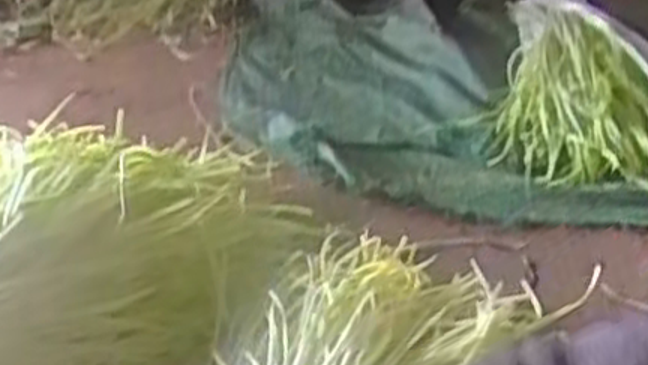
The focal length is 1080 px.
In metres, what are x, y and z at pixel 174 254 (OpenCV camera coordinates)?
(-0.169, 0.081, 1.207)

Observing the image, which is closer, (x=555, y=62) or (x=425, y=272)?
(x=425, y=272)

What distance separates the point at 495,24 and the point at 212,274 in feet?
2.96

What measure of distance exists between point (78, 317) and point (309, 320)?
24.6 centimetres

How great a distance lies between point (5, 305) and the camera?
1.06 metres

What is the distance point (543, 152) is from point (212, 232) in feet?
1.99

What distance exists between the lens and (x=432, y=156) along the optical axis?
1.59m

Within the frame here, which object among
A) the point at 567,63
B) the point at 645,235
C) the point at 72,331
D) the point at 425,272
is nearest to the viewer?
the point at 72,331

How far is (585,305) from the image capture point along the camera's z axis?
4.267 feet

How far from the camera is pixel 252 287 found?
1.28 m

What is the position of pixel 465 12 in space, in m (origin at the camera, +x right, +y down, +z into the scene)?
(0.235, -0.282, 1.830)

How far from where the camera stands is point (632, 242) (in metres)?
1.43

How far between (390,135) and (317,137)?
20.4 centimetres

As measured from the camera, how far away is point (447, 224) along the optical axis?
4.601 ft

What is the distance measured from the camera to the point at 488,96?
6.124 feet

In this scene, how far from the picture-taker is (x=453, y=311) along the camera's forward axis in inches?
47.32

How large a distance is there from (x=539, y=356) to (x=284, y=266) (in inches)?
38.78

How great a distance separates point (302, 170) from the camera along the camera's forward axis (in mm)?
1464

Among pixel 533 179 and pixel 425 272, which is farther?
pixel 533 179

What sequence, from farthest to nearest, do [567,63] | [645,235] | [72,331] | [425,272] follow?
[567,63]
[645,235]
[425,272]
[72,331]

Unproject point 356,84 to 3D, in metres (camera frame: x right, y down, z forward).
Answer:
(0.046, -0.140, 1.560)

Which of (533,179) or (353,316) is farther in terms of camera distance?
(533,179)

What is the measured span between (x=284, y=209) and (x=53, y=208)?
330 mm
